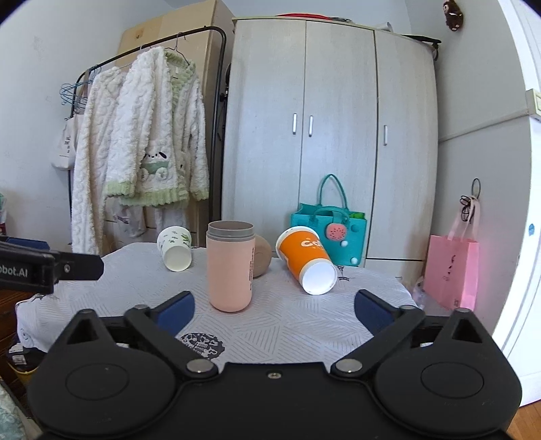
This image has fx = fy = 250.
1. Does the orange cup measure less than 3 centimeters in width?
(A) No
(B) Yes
A
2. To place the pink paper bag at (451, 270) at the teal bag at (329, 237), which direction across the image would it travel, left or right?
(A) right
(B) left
B
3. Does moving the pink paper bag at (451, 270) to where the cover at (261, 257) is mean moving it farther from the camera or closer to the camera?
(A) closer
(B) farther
A
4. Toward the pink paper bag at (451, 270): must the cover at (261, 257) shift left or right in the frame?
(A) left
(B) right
B
